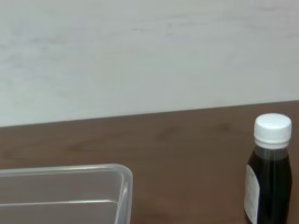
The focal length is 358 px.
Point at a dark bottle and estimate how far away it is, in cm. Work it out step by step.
Location: (268, 176)
Edges: (245, 173), (291, 176)
Size in the image = sqrt((291 - 245)^2 + (176 - 173)^2) = 46 px
Physical size ≈ 3.9 cm
Depth = focal length * physical size / size in the image = 358 * 3.9 / 46 = 30.4 cm
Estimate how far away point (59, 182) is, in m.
0.31
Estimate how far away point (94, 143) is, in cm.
54.4
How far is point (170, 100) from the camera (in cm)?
59.4
